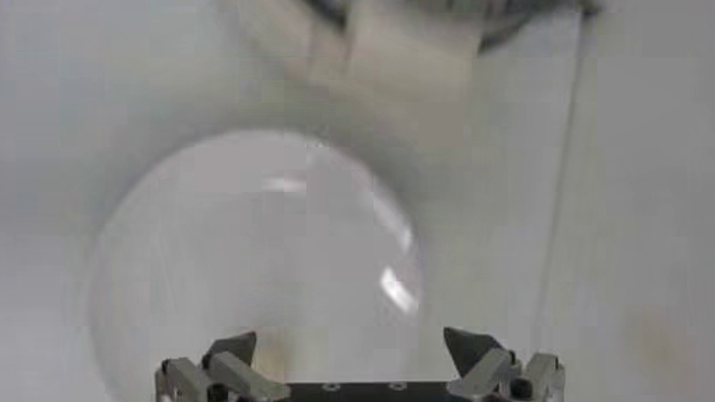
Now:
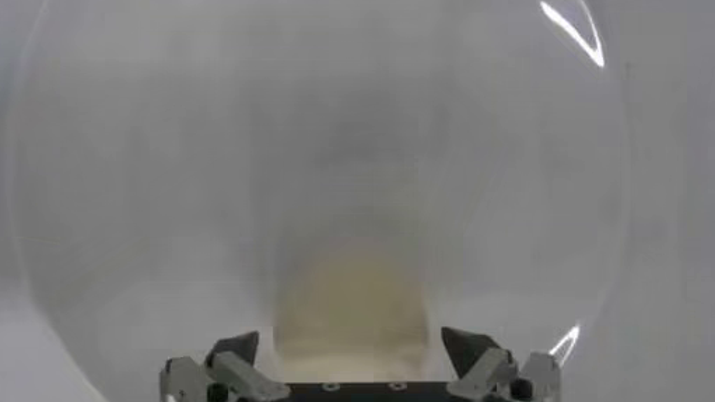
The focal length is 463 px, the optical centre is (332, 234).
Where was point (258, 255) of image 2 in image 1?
[206, 332]
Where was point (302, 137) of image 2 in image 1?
[243, 273]
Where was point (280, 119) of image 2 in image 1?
[233, 262]
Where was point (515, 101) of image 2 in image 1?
[364, 270]
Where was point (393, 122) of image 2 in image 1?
[294, 272]
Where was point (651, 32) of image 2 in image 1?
[453, 241]
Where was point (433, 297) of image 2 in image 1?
[298, 369]
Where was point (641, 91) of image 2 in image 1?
[442, 272]
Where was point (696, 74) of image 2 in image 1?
[476, 267]
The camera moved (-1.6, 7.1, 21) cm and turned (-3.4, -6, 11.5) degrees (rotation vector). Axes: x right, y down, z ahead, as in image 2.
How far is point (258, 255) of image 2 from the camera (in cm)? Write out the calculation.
Same point in image 1: (206, 332)
Lens distortion: small
Corrected for the turn = (206, 332) rotated by (3.4, 6, -11.5) degrees = (276, 320)
Shift in y = 320 - 255 = 65 px
Pixels from centre = 320 - 234 = 86 px
Depth = (focal length × move down - pixels from centre × move ahead) / shift = (463 × 7.1 - 86 × 21) / 65 = (3287.3 - 1806) / 65 = 1481.3 / 65 = 22.8 cm
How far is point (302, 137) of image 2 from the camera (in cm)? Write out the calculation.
Same point in image 1: (243, 273)
Lens distortion: small
Corrected for the turn = (243, 273) rotated by (3.4, 6, -11.5) degrees = (299, 257)
Shift in y = 257 - 137 = 120 px
Pixels from centre = 257 - 234 = 23 px
Depth = (focal length × move down - pixels from centre × move ahead) / shift = (463 × 7.1 - 23 × 21) / 120 = (3287.3 - 483) / 120 = 2804.3 / 120 = 23.4 cm
